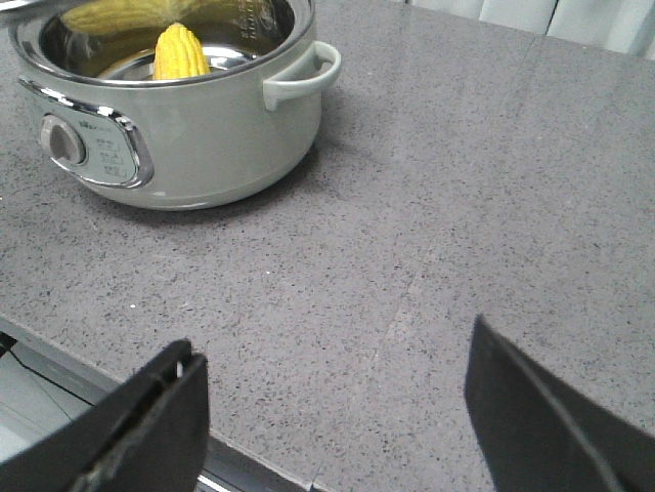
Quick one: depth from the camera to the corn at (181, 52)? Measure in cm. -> About 44.3 centimeters.
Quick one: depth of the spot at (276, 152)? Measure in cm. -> About 41.4 centimeters.
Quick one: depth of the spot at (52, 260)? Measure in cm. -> About 40.4 centimeters.
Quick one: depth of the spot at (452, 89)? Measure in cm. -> About 58.0 centimeters.
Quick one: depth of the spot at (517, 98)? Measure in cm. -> About 57.0 centimeters.
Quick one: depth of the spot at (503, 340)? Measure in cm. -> About 10.7 centimeters.
